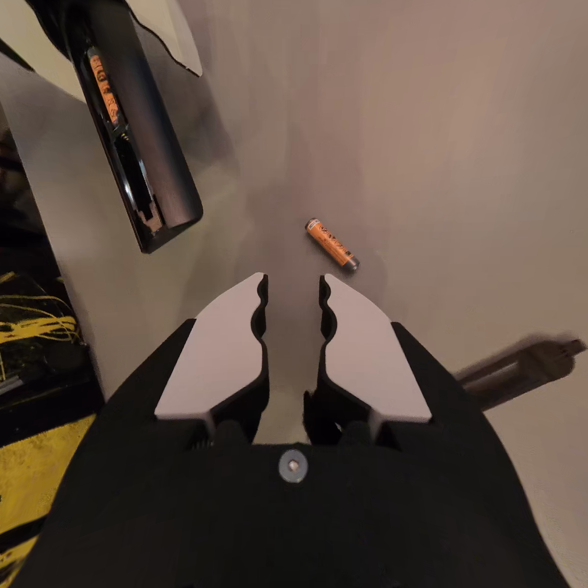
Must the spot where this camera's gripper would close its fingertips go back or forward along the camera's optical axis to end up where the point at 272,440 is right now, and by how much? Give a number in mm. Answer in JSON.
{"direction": "forward", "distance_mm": 45}

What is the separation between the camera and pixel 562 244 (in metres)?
0.128

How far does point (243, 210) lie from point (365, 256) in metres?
0.100

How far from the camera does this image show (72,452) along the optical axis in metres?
0.220

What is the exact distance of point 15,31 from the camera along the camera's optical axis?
0.130 m

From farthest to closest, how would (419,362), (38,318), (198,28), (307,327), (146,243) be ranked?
(38,318)
(198,28)
(307,327)
(146,243)
(419,362)

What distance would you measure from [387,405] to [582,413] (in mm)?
143

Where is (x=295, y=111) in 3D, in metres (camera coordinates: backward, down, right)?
(-0.175, -0.130, 0.001)

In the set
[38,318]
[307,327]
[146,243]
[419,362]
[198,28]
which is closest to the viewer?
[419,362]

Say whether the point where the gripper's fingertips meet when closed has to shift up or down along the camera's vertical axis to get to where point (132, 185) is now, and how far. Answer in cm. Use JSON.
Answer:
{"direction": "up", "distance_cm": 4.6}

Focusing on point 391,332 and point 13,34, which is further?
point 13,34

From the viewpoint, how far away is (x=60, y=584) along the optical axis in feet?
0.118

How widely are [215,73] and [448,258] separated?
0.223m

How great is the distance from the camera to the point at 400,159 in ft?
0.503

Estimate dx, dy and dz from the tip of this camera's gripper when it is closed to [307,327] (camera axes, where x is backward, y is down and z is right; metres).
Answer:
(-0.033, 0.033, 0.009)

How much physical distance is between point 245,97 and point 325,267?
0.145 metres

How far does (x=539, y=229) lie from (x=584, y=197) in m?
0.023

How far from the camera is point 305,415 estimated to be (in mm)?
179

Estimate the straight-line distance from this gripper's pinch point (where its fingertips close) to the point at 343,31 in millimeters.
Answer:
168

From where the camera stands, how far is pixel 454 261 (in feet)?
0.477

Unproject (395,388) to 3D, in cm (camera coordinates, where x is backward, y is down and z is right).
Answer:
(-6.9, 2.7, 2.8)

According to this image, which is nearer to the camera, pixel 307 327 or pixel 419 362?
pixel 419 362

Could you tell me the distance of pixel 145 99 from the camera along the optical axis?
0.401ft

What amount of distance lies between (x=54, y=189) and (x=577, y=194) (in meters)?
0.434

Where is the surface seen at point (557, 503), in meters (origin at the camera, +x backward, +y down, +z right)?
(-0.132, 0.112, 0.140)

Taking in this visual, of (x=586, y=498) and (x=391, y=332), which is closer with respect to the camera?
(x=391, y=332)

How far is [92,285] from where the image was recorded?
253mm
